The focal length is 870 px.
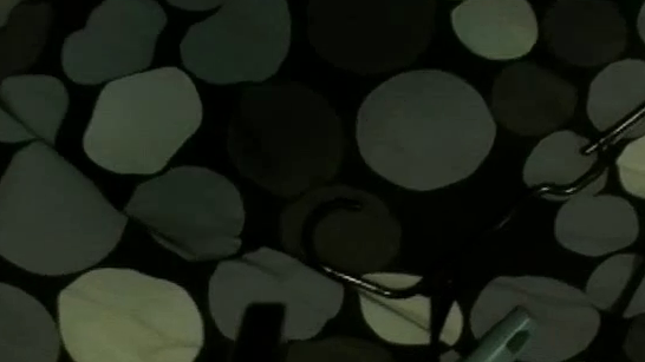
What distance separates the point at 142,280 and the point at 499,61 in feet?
0.901

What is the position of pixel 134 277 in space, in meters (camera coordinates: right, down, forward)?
(-0.125, 0.065, 0.580)

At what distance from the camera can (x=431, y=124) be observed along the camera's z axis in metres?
0.567

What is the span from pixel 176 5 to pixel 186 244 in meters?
0.175

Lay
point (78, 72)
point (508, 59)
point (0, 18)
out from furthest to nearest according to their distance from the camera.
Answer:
point (0, 18) → point (78, 72) → point (508, 59)

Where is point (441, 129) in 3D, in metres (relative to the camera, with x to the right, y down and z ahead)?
(0.078, -0.033, 0.567)

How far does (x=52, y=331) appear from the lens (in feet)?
1.940

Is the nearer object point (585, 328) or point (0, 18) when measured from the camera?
point (585, 328)

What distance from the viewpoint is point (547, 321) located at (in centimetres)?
60.0

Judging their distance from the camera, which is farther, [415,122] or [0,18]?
[0,18]

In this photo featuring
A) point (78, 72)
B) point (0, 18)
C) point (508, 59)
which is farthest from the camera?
point (0, 18)

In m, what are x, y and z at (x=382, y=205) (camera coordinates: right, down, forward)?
(0.040, 0.017, 0.579)

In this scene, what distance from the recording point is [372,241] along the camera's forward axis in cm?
58.5

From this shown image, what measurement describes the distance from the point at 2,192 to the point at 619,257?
0.424m

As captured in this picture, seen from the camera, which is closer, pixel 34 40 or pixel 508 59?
pixel 508 59

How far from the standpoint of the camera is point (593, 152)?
22.18 inches

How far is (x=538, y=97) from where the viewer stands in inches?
22.03

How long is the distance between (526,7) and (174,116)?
9.46 inches

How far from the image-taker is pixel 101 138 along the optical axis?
59.5 cm

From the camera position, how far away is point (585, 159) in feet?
1.857

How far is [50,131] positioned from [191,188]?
0.371 ft

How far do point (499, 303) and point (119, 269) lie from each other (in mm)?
261

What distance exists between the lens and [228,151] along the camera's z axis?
575 mm
